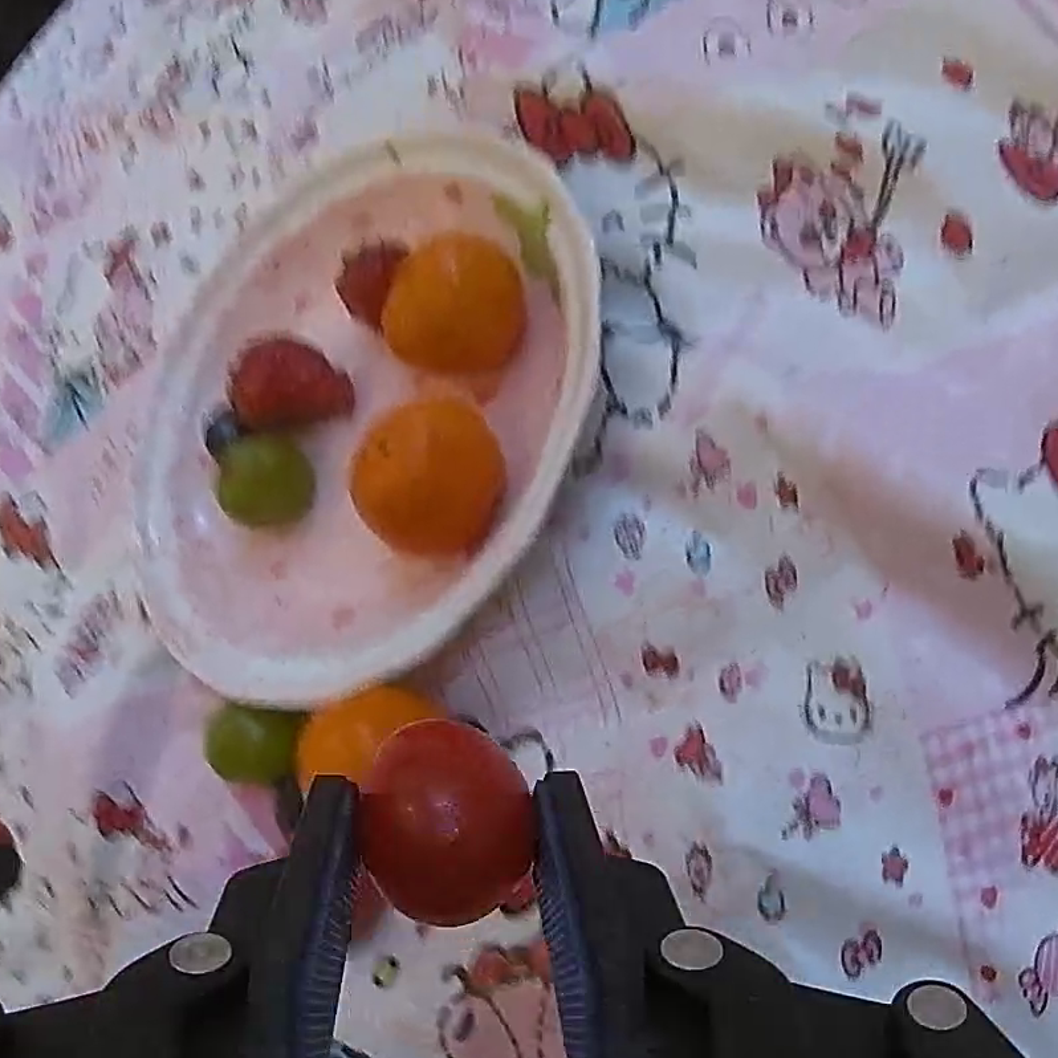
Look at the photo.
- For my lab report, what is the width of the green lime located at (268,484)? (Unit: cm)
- Around 3.3 centimetres across.
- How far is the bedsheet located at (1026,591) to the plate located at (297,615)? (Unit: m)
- Roughly 0.210 metres.
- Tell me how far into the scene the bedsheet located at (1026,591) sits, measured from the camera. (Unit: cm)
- Approximately 12.2 centimetres.
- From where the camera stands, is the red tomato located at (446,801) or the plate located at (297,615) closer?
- Going with the red tomato.
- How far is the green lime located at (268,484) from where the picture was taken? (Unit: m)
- The camera is 0.266 metres from the green lime located at (268,484).
